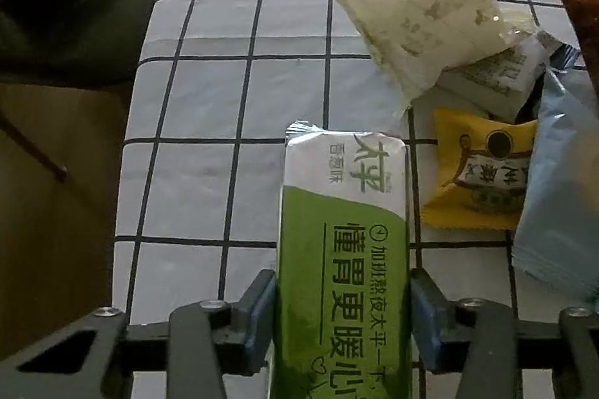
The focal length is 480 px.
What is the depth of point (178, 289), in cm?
18.2
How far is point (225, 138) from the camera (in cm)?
21.4
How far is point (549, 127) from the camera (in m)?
0.17
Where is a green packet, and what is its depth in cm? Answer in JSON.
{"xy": [341, 325], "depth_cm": 13.1}
